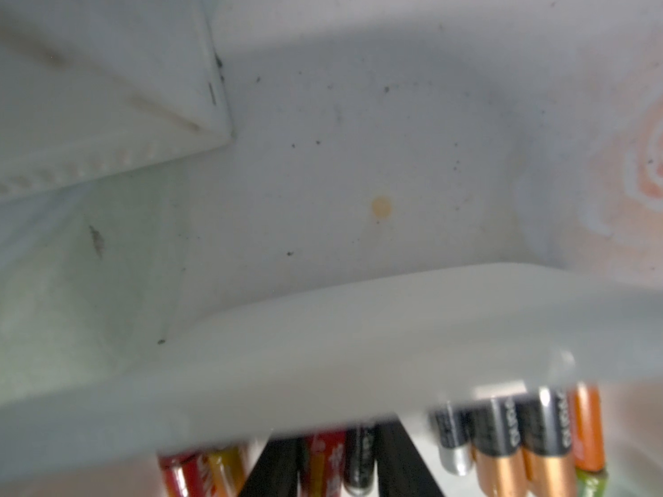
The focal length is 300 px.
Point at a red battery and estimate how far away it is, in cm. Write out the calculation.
Position in the image: (325, 444)
Endpoints: (302, 462), (344, 464)
Span in pixels = sqrt((344 - 302)^2 + (464 - 462)^2) = 42 px
Real span ≈ 1.2 cm
Depth = focal length * real span / span in pixels = 300 * 1.2 / 42 = 8.6 cm
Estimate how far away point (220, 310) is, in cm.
8.8
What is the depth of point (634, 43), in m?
0.076
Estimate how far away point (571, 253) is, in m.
0.085
